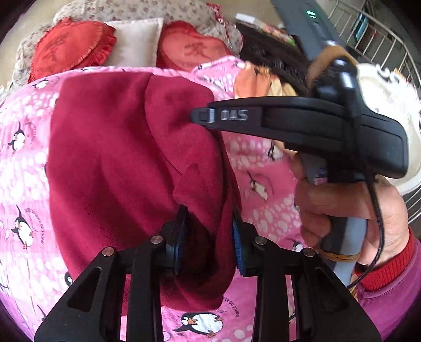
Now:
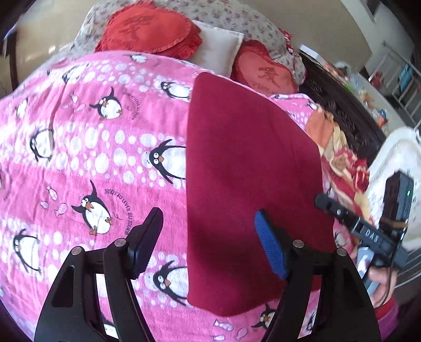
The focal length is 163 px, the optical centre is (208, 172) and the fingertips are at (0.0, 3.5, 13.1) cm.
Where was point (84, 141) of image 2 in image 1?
[7, 175]
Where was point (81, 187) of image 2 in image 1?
[13, 212]
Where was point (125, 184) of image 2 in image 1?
[34, 201]
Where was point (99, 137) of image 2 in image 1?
[13, 168]
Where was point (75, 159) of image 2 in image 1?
[6, 191]
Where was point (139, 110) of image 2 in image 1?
[35, 133]
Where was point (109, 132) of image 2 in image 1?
[18, 161]
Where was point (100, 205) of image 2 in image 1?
[24, 223]
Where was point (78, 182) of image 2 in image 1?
[11, 209]
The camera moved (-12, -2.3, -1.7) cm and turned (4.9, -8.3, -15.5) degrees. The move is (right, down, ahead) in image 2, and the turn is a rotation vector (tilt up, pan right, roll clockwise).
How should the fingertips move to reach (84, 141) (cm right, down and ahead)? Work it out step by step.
Same point in image 1: (7, 175)
Lens distortion: too large to triangulate
Estimated depth ≈ 15.1 cm
Right of the camera ≈ -14.9 cm
Down from the camera ≈ -3.7 cm
Offset = (right, down, depth) - fingertips = (-14.9, -3.7, 15.1) - (0.0, 3.5, 13.1) = (-14.9, -7.2, 2.0) cm
Is that point where the fingertips would close? no
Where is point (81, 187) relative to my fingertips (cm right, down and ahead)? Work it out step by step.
Same point in image 1: (13, 212)
Lens distortion: too large to triangulate
Estimated depth ≈ 13.6 cm
Right of the camera ≈ -13.7 cm
Down from the camera ≈ 1.6 cm
Offset = (right, down, depth) - fingertips = (-13.7, 1.6, 13.6) - (0.0, 3.5, 13.1) = (-13.7, -1.9, 0.5) cm
Is that point where the fingertips would close? no
